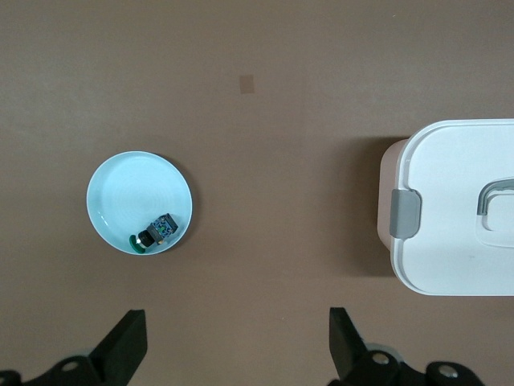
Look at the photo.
Question: gripper to the box at [458, 209]: go left or go right?
Answer: Right, as far as I can tell.

Question: For the hand to aim right at the box at [458, 209], up or down according to its camera?
Answer: The answer is up.

Question: What's the along-axis gap between the gripper tips and the box at [458, 209]?
Answer: Around 24.4 cm forward.

